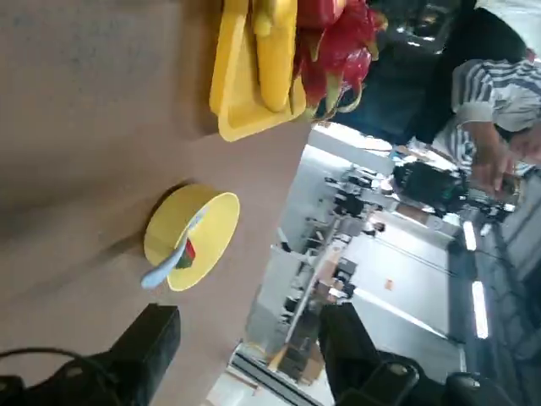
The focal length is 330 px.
Question: How far back from the lens is the point at (24, 261)? Answer in a sentence.
Answer: Seen from the camera, the point at (24, 261) lies at a depth of 21.8 cm.

Question: Depth of the point at (502, 209) from the viewer? Answer in a sentence.
Answer: The point at (502, 209) has a depth from the camera of 193.1 cm.

Question: From this vantage point, how far off is the point at (457, 360)? Answer in a sentence.
Answer: The camera is separated from the point at (457, 360) by 526.9 cm.

Question: How far is the point at (457, 360) from the point at (65, 107)? Answer in a sentence.
Answer: The estimated distance from the point at (65, 107) to the point at (457, 360) is 648.9 cm.

Question: camera to the point at (418, 231) distance pls
Answer in a sentence.
Answer: The point at (418, 231) has a depth from the camera of 680.5 cm.

Question: For this image, determine the depth of the point at (24, 139). Answer in a sentence.
Answer: The distance between the camera and the point at (24, 139) comes out to 18.5 cm.

